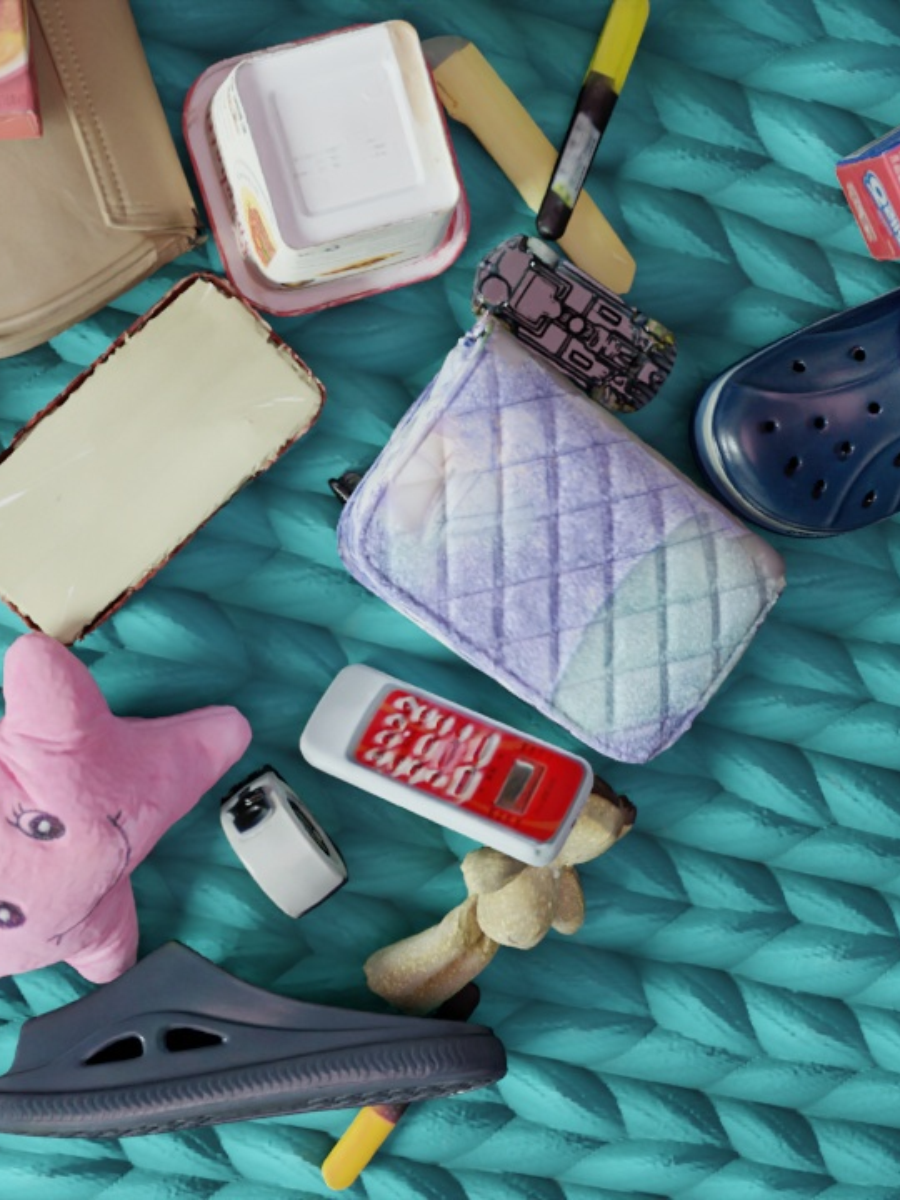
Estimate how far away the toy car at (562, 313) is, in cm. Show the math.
Opposite edges: (482, 259), (662, 386)
Actual size across the view ≈ 10.5 cm
Apparent size = sqrt((662 - 482)^2 + (386 - 259)^2) = 220 px
Focal length ≈ 1530 px
Depth = focal length * actual size / apparent size = 1530 * 10.5 / 220 = 73.0 cm
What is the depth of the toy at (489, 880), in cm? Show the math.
Opposite edges: (364, 975), (634, 821)
Actual size across the view ≈ 15.2 cm
Apparent size = sqrt((634 - 364)^2 + (975 - 821)^2) = 311 px
Depth = focal length * actual size / apparent size = 1530 * 15.2 / 311 = 74.8 cm
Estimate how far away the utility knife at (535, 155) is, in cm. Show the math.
Opposite edges: (431, 38), (627, 294)
Actual size across the view ≈ 15.3 cm
Apparent size = sqrt((627 - 431)^2 + (294 - 38)^2) = 322 px
Depth = focal length * actual size / apparent size = 1530 * 15.3 / 322 = 72.7 cm
